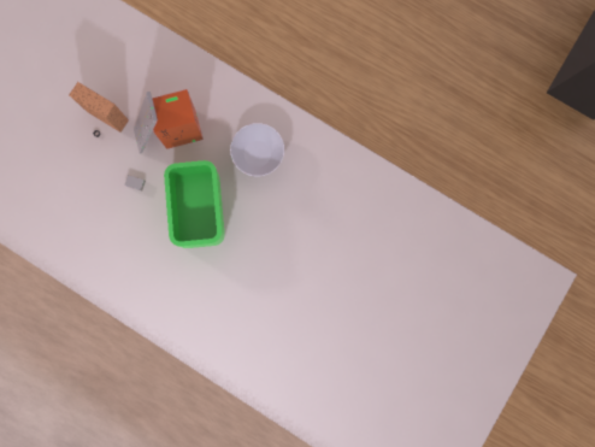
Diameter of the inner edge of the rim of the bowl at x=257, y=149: 10.3 centimetres
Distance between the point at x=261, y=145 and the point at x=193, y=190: 16.7 centimetres
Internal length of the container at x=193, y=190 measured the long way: 13.8 centimetres
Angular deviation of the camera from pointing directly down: 6 deg
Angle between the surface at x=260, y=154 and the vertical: 90 deg
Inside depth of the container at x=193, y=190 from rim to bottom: 8.1 centimetres
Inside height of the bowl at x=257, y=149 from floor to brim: 4.1 centimetres
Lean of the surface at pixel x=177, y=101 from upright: 90 deg
